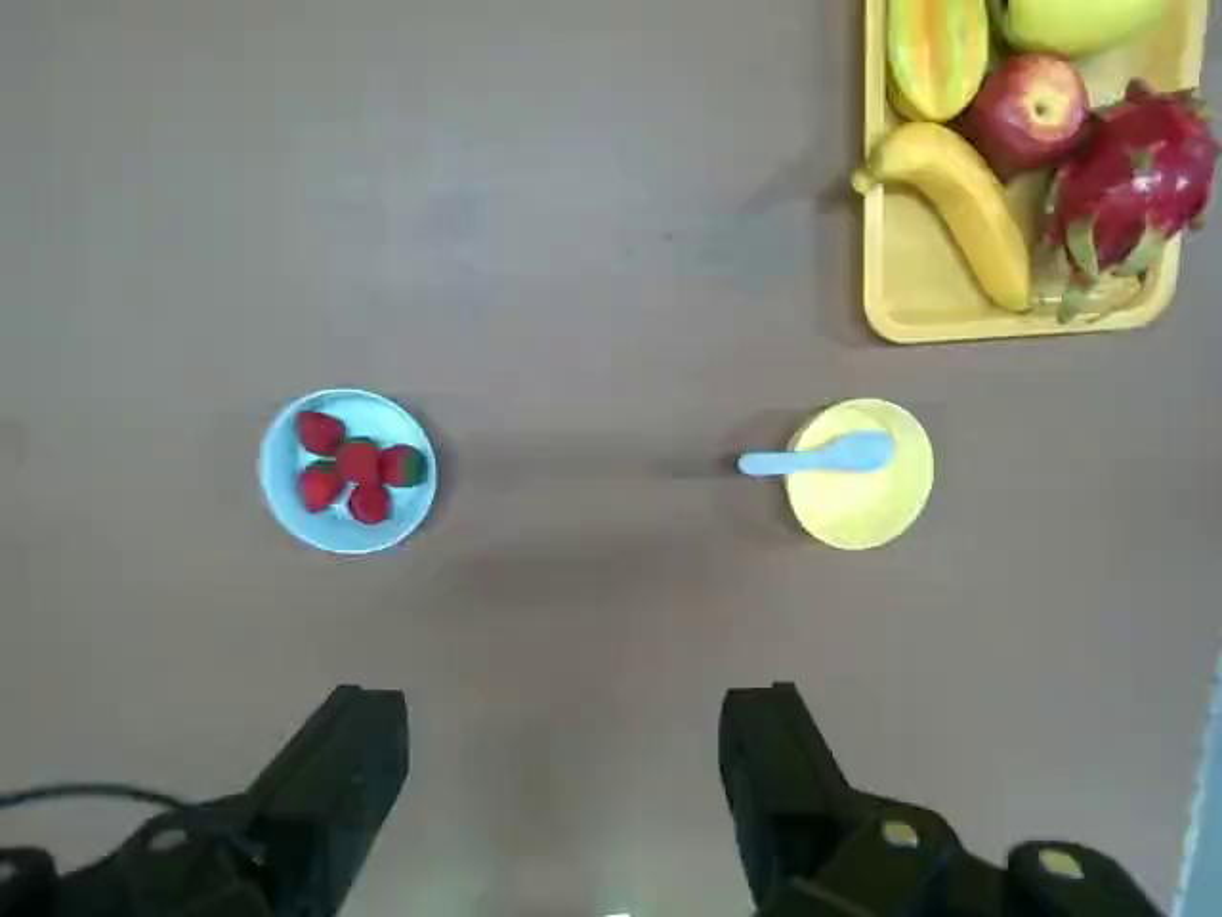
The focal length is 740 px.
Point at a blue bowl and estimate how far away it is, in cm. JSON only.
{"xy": [371, 415], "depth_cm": 54.8}
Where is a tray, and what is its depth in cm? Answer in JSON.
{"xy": [923, 297], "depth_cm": 59.1}
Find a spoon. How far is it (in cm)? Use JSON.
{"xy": [867, 449], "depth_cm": 58.8}
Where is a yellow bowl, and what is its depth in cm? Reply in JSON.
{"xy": [854, 511], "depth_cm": 60.2}
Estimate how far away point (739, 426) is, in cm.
59.7
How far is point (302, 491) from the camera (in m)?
0.53
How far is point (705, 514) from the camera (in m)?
0.61
